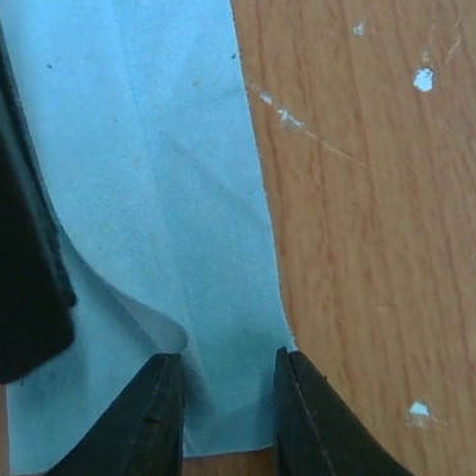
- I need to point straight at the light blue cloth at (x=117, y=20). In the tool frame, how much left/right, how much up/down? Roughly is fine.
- It's 3 cm to the left and 6 cm up in the gripper's frame.
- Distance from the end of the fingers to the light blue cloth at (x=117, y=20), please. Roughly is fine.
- My estimate: 9 cm.
